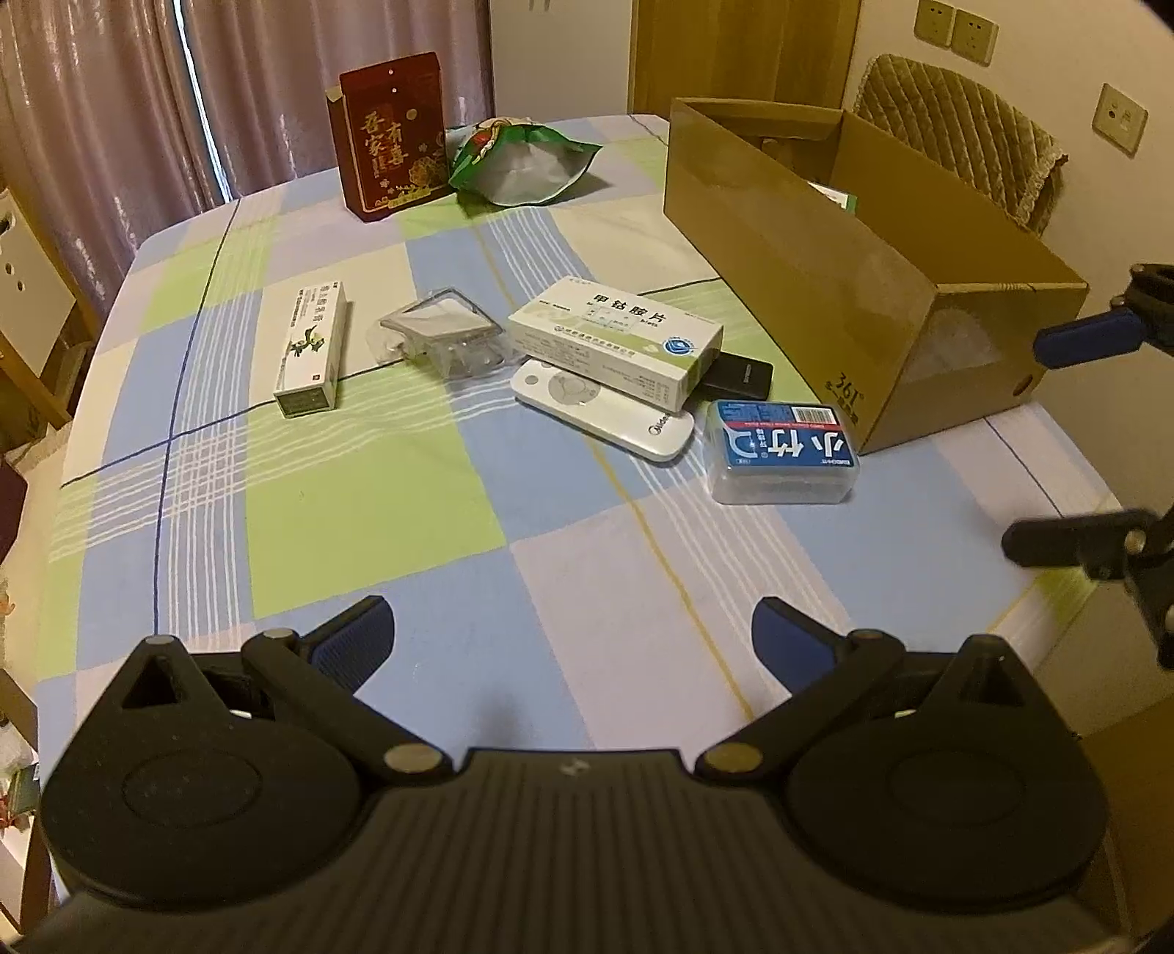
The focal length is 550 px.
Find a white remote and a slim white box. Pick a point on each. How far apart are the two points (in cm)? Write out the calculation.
White remote: at (602, 412), depth ≈ 30.7 cm
Slim white box: at (312, 347), depth ≈ 33.1 cm
Offset across the image ≈ 19.7 cm
Depth offset = 33.1 - 30.7 = 2.4 cm
Total distance = √(offset across the image² + depth offset²) = √(19.7² + 2.4²) = 19.8 cm
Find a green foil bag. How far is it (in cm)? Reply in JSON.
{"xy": [518, 158], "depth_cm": 46.1}
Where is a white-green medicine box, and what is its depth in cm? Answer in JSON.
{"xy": [615, 340], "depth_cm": 30.5}
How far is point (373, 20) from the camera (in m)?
0.964
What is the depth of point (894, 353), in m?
0.249
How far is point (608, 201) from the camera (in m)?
0.503
